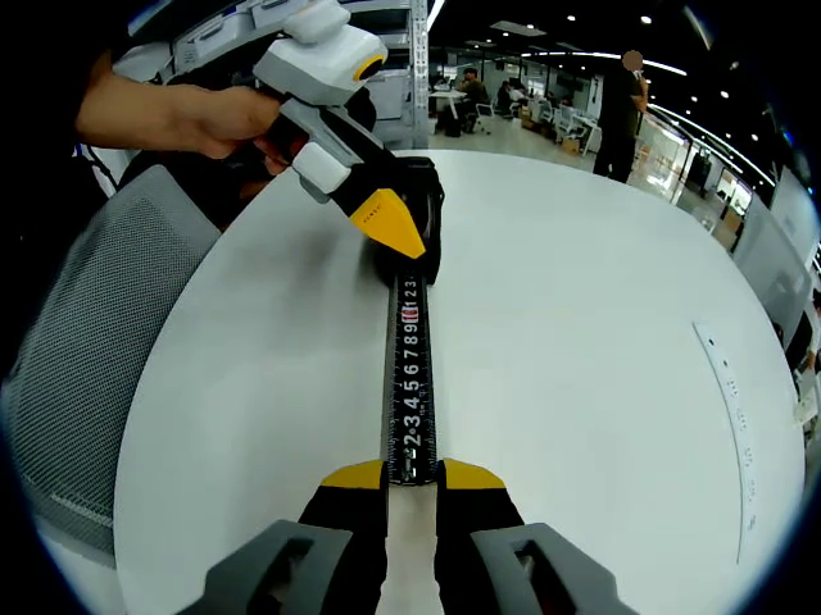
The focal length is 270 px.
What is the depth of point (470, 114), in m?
3.178
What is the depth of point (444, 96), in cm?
278.1
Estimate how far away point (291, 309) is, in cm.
20.1
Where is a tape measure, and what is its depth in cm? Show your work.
Pixel: (408, 368)
Edges: (386, 376), (431, 376)
Apparent size = 431 - 386 = 45 px
Physical size ~ 2.3 cm
Depth = focal length * physical size / apparent size = 270 * 2.3 / 45 = 13.8 cm
